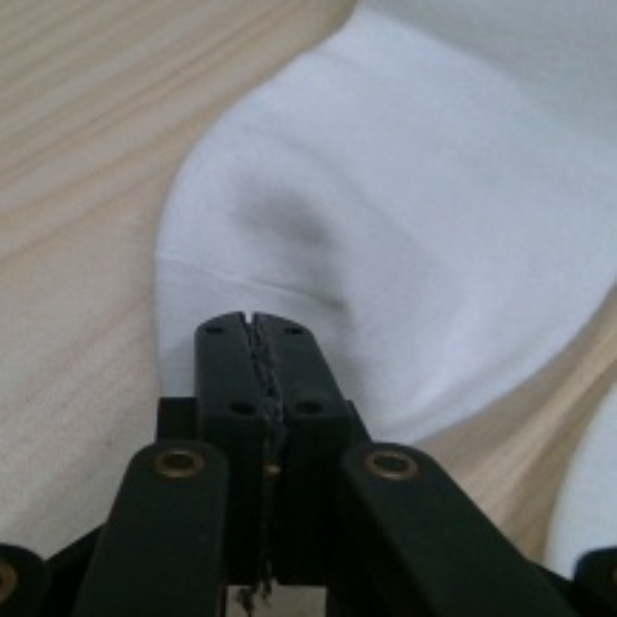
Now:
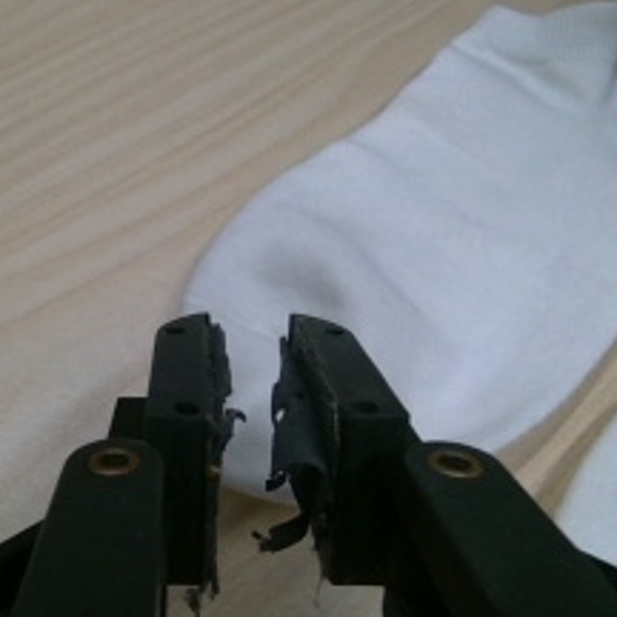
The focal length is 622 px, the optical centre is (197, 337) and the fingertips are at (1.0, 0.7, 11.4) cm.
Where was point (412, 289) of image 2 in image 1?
[408, 217]
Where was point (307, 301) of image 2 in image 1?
[288, 241]
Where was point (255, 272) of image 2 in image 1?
[229, 214]
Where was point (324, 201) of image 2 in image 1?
[297, 123]
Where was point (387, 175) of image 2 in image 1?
[363, 87]
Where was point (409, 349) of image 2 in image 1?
[408, 285]
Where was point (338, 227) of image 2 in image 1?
[318, 151]
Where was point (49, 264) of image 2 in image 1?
[13, 213]
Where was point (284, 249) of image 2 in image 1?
[258, 184]
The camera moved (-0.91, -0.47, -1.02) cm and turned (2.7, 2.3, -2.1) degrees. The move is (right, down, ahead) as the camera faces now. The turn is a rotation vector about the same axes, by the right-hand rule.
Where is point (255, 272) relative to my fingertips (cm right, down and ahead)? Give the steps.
Match in image 1: (229, 214)
Lens distortion: small
Without the rotation = (229, 214) rotated by (-2.7, -2.3, 2.1) degrees = (208, 245)
Shift in x = 208 - 255 = -47 px
Pixels from centre = 208 - 197 = 11 px
Depth = (focal length · move right - pixels from centre · move ahead) / shift = (622 · (-0.91) - 11 · (-1.02)) / (-47) = (-566.02 - (-11.22)) / (-47) = -554.8 / (-47) = 11.8 cm
Right of the camera = (x - centre x) · depth / focal length = (255 - 197) · 11.8 / 622 = 1.1 cm
Down from the camera = (y - centre y) · depth / focal length = (272 - 337) · 11.8 / 622 = -1.2 cm
From the fingertips = (right, down, depth) - fingertips = (1.1, -1.2, 11.8) - (1.0, 0.7, 11.4) = (0.1, -1.9, 0.4) cm
Between the fingers? maybe
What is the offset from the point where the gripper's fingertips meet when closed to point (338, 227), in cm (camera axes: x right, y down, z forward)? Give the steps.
Match in image 1: (318, 151)
Lens distortion: small
Without the rotation = (318, 151) rotated by (-2.7, -2.3, 2.1) degrees = (297, 188)
Shift in x = 297 - 338 = -41 px
Pixels from centre = 297 - 197 = 100 px
Depth = (focal length · move right - pixels from centre · move ahead) / shift = (622 · (-0.91) - 100 · (-1.02)) / (-41) = (-566.02 - (-102)) / (-41) = -464.02 / (-41) = 11.3 cm
Right of the camera = (x - centre x) · depth / focal length = (338 - 197) · 11.3 / 622 = 2.6 cm
Down from the camera = (y - centre y) · depth / focal length = (227 - 337) · 11.3 / 622 = -2.0 cm
From the fingertips = (right, down, depth) - fingertips = (2.6, -2.0, 11.3) - (1.0, 0.7, 11.4) = (1.6, -2.7, -0.1) cm
Between the fingers? no
